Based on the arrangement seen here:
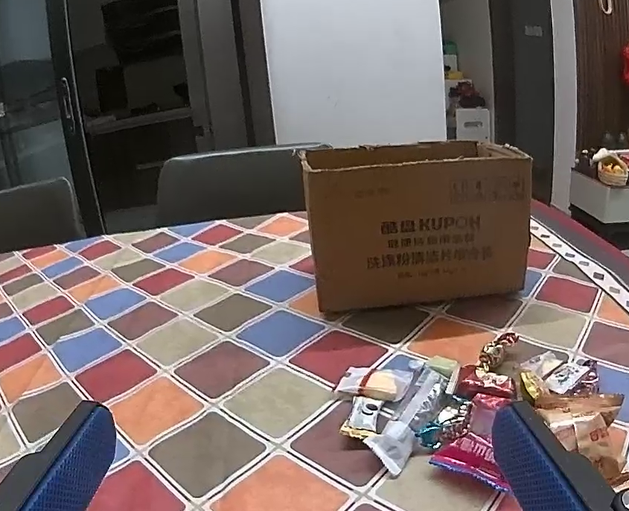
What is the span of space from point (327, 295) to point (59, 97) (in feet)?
4.96

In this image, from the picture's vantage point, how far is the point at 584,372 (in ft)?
1.05

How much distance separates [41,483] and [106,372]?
37.8 cm

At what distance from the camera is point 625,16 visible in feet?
6.38

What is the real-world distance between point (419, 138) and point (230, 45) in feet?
2.40

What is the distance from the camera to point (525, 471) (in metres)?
0.09

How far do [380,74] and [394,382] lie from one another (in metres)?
1.30

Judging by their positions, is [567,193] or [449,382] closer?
[449,382]

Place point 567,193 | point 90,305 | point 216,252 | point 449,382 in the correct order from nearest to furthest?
point 449,382 → point 90,305 → point 216,252 → point 567,193

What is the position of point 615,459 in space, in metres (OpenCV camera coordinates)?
(0.194, 0.128, 0.225)

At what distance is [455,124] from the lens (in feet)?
11.53

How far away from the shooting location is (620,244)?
2.17 meters

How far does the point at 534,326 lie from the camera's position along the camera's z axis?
16.40 inches

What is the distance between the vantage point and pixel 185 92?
3.36 meters

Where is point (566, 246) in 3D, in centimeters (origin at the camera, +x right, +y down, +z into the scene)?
(36.0, -1.6, 58.4)

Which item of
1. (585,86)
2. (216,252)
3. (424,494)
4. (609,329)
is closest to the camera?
(424,494)

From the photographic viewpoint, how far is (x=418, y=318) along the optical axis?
45.4 centimetres

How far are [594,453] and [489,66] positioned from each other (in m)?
3.70

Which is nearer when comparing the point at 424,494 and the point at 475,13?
the point at 424,494

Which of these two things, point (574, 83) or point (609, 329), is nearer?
point (609, 329)

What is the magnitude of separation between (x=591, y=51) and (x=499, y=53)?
1171 millimetres

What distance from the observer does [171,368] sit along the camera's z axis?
0.41 metres

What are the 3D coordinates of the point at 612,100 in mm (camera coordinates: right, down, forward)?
(1752, -927, 2164)
